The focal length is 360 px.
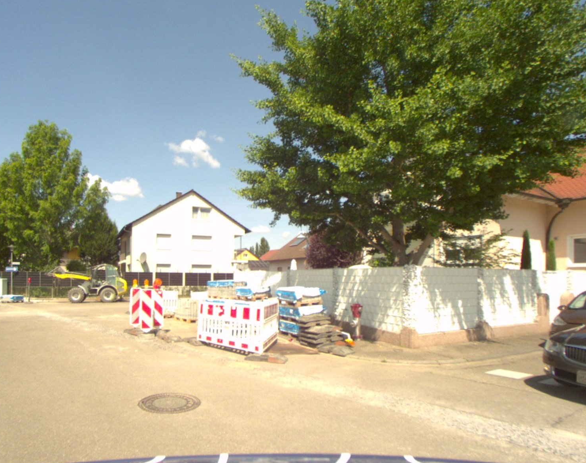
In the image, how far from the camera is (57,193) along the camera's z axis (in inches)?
973

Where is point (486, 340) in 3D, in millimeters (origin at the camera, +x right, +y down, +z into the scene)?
(4986, 2960, 10477)

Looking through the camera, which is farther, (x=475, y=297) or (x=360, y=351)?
(x=475, y=297)

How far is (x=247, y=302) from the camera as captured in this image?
42.0 ft

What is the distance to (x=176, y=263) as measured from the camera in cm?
3179

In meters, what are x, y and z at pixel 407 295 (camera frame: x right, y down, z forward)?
(2.59, 1.56, 9.07)

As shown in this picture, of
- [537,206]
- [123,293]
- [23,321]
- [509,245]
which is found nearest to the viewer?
[23,321]

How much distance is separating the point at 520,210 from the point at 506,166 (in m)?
10.2

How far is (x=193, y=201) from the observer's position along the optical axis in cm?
3328

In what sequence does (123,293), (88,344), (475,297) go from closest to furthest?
(88,344) < (475,297) < (123,293)

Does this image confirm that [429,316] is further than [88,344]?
Yes

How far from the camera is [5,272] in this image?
77.0 ft

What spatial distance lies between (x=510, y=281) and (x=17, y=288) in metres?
29.9

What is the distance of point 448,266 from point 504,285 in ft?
15.3

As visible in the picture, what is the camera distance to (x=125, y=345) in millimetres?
8091

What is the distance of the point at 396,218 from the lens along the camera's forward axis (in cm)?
954

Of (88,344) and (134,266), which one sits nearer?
(88,344)

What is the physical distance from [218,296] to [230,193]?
5233mm

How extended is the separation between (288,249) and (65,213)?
95.4ft

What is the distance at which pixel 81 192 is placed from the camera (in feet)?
88.0

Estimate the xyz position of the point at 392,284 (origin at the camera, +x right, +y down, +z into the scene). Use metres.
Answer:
(2.35, 1.36, 9.51)

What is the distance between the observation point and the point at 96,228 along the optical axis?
2910 centimetres

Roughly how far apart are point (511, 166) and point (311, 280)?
6.08 metres
